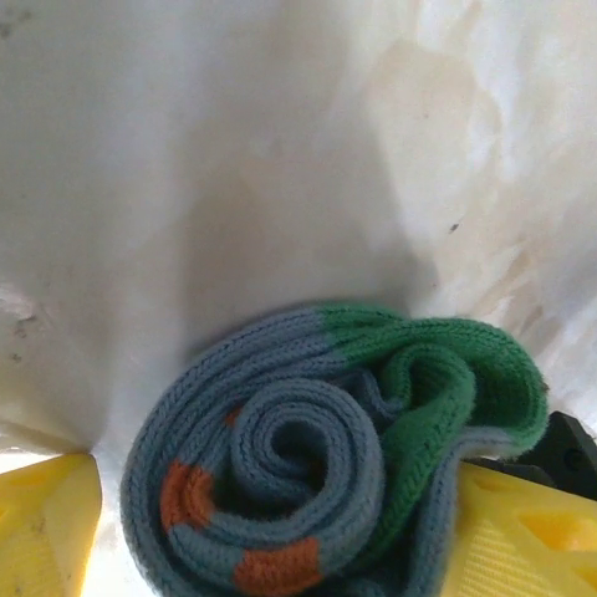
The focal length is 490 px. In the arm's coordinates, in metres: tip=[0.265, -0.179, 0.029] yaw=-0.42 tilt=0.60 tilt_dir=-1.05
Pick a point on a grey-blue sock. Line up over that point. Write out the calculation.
Grey-blue sock: at (277, 473)
Spot straight below the gripper: (223, 415)
Gap right in the picture ≈ 0.000 m
Gap up in the picture ≈ 0.015 m (measured parallel to the ground, though from here the point appears below the landing spot)
Picture right, in the arm's axes = (cos(yaw), sin(yaw)) = (cos(-0.42), sin(-0.42)) = (0.913, -0.408)
Picture up, in the arm's axes = (-sin(yaw), cos(yaw)) = (0.408, 0.913)
Move = gap right * picture right + gap up * picture up = 0.000 * (0.913, -0.408) + 0.015 * (0.408, 0.913) = (0.006, 0.014) m
Target = tip + move = (0.265, -0.179) + (0.006, 0.014) = (0.271, -0.165) m
Distance to move = sqrt(0.006^2 + 0.014^2) = 0.015 m
Lined up to begin with (within 0.02 m)? 0.015 < 0.02, so yes
